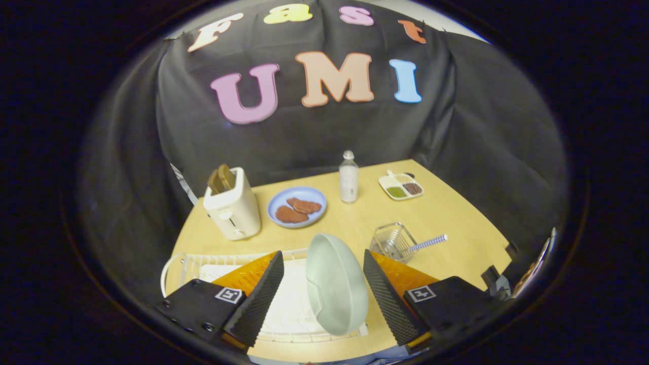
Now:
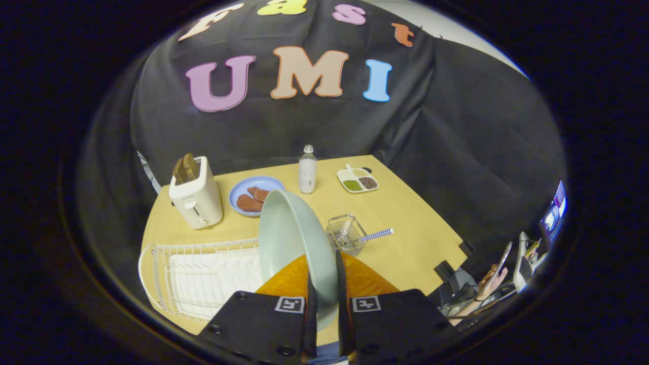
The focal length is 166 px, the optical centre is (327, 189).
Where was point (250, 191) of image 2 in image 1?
[289, 202]
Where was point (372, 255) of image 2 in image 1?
[420, 264]
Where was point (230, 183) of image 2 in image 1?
[268, 194]
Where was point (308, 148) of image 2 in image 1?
[348, 154]
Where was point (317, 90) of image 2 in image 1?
[348, 96]
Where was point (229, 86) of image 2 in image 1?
[258, 96]
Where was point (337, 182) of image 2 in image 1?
[380, 190]
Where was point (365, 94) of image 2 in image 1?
[396, 96]
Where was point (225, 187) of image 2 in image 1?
[264, 199]
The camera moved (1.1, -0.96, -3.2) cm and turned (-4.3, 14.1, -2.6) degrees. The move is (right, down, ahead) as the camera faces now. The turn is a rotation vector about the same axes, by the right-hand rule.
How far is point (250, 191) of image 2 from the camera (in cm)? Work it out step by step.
Match in image 1: (289, 202)
Lens distortion: small
Without the rotation = (289, 202) rotated by (4.3, -14.1, 2.6) degrees = (242, 187)
Shift in x = 242 − 250 = -8 px, too small to triangulate
Depth by eye ≈ 58.2 cm
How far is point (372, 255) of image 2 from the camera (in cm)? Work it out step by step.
Match in image 1: (420, 264)
Lens distortion: too large to triangulate
Depth by eye ≈ 44.1 cm
